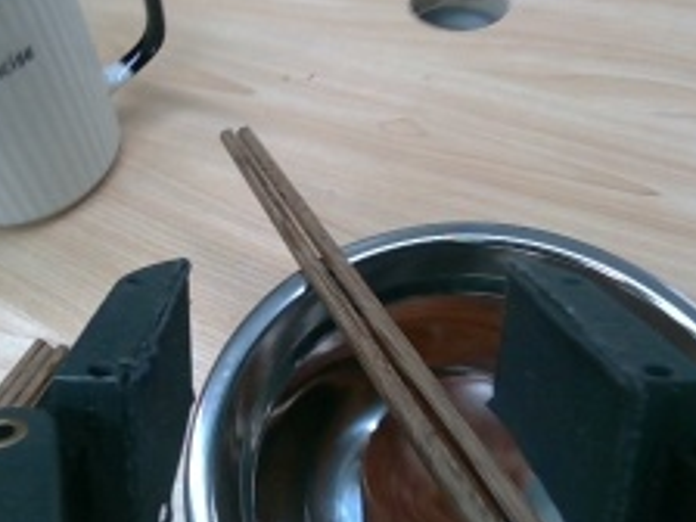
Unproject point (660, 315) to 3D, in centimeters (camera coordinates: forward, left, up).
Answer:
(17.7, -7.8, -1.4)

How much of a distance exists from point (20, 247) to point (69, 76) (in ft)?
0.237

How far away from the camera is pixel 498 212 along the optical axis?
0.863 ft

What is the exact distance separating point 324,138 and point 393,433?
5.82 inches

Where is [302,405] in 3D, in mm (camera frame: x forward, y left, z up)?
(187, 13, -40)

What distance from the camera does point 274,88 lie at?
31.5 cm

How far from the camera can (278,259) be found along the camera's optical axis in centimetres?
25.3

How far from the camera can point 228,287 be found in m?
0.245

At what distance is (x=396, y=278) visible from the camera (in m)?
0.194

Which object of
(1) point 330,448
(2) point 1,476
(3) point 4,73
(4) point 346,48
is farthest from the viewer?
(4) point 346,48

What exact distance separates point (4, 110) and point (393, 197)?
0.146 metres

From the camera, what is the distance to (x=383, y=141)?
0.290m

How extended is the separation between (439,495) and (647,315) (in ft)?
0.231

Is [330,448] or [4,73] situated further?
[4,73]

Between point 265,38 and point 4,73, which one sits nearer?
point 4,73

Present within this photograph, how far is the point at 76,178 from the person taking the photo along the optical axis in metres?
0.261

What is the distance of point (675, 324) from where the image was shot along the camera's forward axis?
17.5 centimetres

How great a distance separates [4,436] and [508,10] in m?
0.334

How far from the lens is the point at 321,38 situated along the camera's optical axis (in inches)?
13.29

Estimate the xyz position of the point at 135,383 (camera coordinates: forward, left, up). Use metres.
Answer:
(0.072, 0.023, -0.013)

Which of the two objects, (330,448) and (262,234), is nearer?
(330,448)

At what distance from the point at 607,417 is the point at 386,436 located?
0.367 feet

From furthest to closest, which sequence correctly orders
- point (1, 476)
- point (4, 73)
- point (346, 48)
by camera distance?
point (346, 48) > point (4, 73) > point (1, 476)
